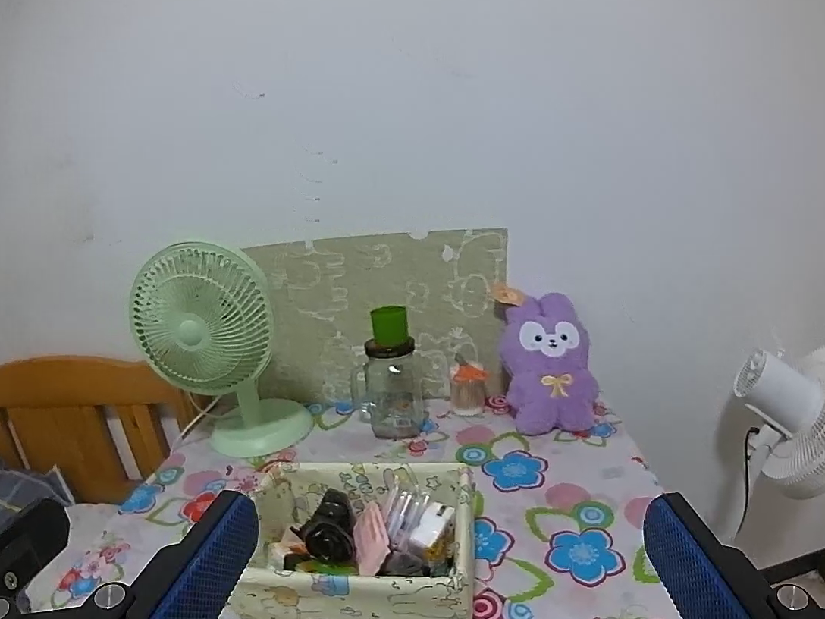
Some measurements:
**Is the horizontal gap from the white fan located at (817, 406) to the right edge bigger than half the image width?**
no

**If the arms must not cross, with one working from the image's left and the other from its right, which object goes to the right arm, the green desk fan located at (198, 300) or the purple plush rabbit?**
the purple plush rabbit

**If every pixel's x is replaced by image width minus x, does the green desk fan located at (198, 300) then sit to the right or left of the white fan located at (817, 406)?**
right

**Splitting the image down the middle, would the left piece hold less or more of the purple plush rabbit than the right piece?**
less

